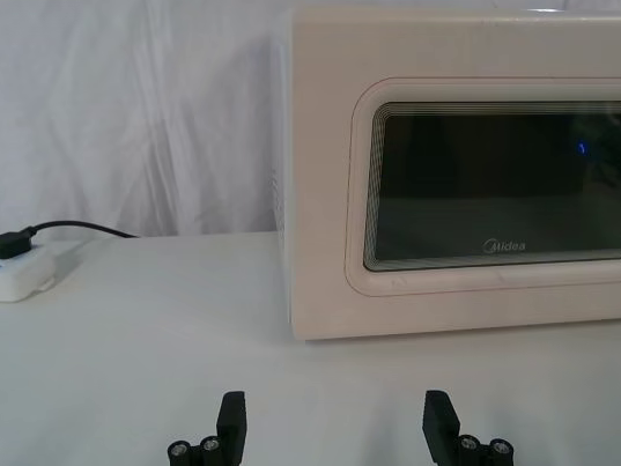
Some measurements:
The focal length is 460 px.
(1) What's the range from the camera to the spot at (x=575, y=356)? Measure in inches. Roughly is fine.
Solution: It's roughly 14 inches from the lens.
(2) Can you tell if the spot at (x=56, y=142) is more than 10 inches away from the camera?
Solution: Yes.
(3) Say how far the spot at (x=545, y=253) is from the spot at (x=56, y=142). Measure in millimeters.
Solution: Roughly 572 millimeters.
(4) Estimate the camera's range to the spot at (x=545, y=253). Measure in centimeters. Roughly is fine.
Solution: The camera is 36 centimeters from the spot at (x=545, y=253).
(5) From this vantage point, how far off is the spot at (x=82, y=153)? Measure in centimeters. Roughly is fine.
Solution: It's roughly 59 centimeters from the lens.
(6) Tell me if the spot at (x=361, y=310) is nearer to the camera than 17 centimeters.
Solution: No.
